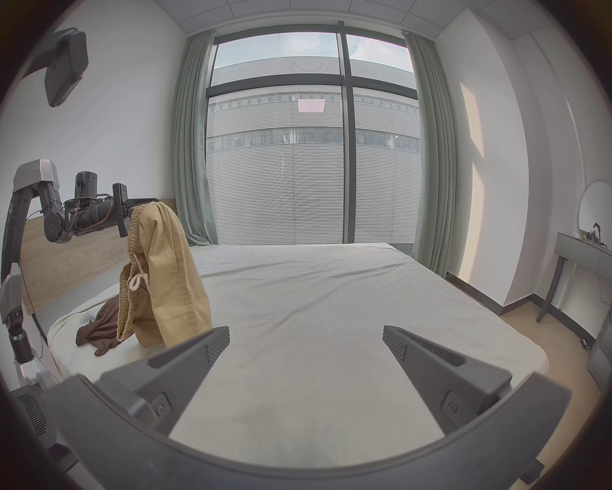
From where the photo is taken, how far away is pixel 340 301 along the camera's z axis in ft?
2.042

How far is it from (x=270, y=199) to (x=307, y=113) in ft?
2.997

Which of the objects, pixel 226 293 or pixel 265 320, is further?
pixel 226 293

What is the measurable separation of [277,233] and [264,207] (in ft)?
0.925

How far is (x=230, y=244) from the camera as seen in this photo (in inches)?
62.46

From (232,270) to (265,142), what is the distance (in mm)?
1209

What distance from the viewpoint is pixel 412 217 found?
1461 millimetres

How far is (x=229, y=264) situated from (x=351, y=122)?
1.528m

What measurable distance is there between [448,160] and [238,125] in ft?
6.783

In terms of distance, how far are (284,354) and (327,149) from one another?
5.240 ft

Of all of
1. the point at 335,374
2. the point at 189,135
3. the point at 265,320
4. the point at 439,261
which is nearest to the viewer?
the point at 335,374

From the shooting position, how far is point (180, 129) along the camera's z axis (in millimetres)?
1093

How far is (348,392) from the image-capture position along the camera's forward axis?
0.278 metres

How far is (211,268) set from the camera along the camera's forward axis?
3.026 feet

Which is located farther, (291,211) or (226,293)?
(291,211)

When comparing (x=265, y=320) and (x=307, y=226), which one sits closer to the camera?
(x=265, y=320)

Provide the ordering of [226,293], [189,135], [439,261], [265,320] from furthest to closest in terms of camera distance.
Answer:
[439,261] → [189,135] → [226,293] → [265,320]

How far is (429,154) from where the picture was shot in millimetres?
1198

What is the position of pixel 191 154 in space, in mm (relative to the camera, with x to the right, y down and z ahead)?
(-1036, -819, 1196)

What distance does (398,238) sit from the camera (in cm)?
150.8

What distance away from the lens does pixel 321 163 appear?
4.763ft

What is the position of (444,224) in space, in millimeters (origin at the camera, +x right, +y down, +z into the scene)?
(1351, -206, 1316)

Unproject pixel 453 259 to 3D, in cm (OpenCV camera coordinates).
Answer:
(152.8, 14.1, 135.9)
